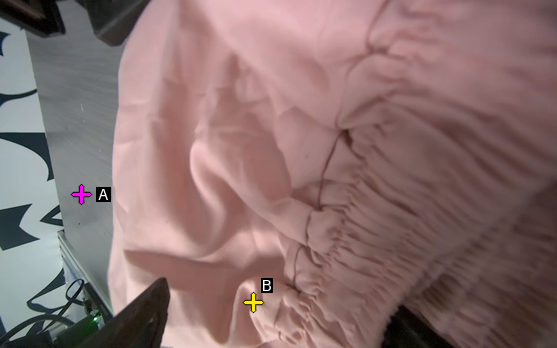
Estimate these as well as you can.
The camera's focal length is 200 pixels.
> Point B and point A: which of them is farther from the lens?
point A
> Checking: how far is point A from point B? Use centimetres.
41.6cm
